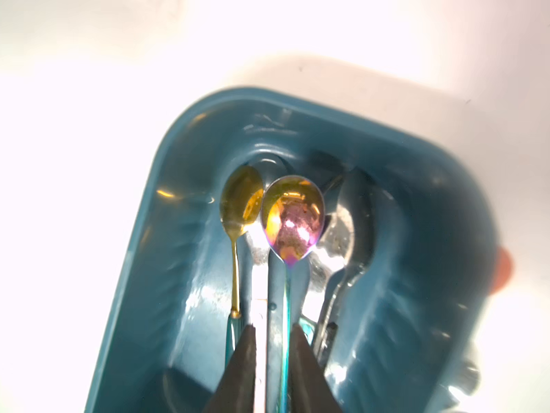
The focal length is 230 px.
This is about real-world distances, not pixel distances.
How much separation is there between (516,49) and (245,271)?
0.733ft

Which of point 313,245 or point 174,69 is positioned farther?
point 174,69

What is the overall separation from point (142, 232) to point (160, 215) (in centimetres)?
1.3

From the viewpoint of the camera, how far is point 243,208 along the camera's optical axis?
0.16m

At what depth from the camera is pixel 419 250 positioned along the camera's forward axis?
13.8 cm

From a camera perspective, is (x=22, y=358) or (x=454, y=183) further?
(x=22, y=358)

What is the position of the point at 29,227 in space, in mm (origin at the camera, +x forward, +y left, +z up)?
(193, 216, -17)

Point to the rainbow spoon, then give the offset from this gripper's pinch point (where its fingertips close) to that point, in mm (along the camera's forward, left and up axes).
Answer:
(292, 215), offset (46, -14, 45)

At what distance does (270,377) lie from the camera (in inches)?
6.61

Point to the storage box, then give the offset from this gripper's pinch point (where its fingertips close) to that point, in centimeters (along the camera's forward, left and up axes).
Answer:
[167, 250], offset (5.5, 6.8, 2.3)

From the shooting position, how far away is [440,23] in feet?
0.51

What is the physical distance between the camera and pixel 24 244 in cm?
19.4

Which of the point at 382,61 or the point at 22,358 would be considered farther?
the point at 22,358

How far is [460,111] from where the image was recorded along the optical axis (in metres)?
0.16

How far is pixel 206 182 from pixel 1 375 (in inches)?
10.53

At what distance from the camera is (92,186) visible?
18.5 centimetres

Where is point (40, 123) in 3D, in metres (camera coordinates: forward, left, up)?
(0.185, 0.198, 0.065)

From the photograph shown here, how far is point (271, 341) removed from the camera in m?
0.17

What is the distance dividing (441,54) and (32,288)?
36.5cm
